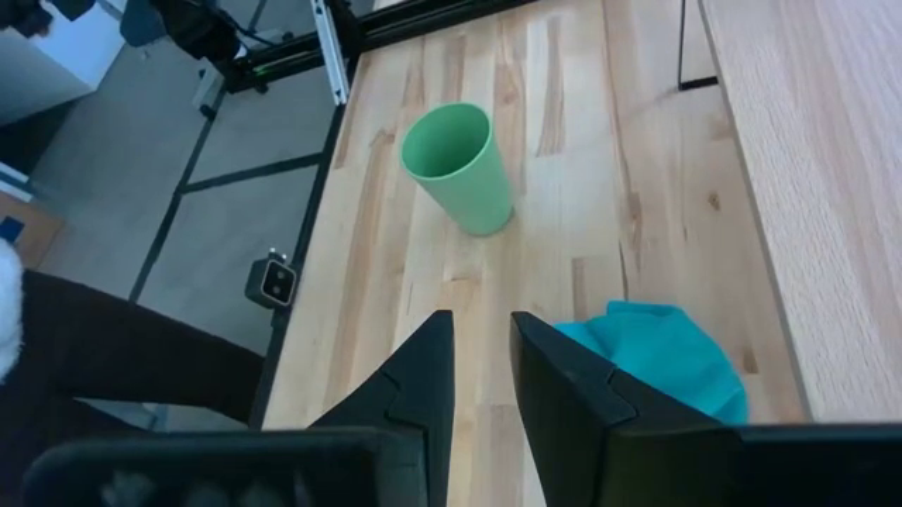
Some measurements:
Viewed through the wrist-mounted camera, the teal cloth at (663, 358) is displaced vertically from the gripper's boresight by 13 cm down.
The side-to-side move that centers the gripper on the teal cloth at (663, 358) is 14 cm to the right.
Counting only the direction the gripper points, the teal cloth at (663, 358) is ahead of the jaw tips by 18 cm.
